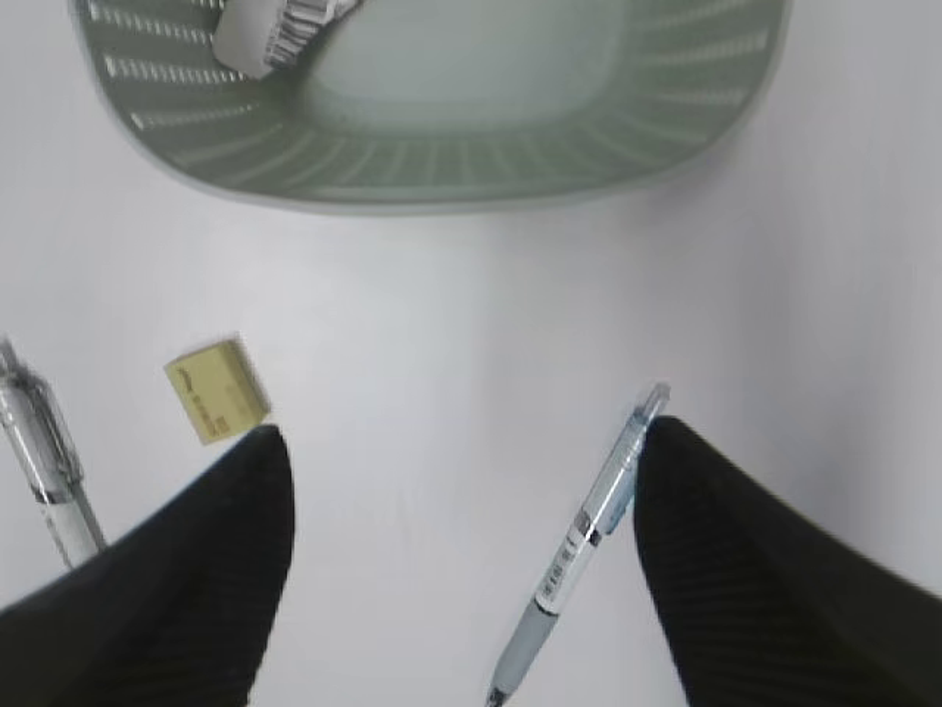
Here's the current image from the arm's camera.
**Which of these is nearer to the robot's fingertips: the eraser at (224, 398) or the pen at (31, 419)?**
closer: the eraser

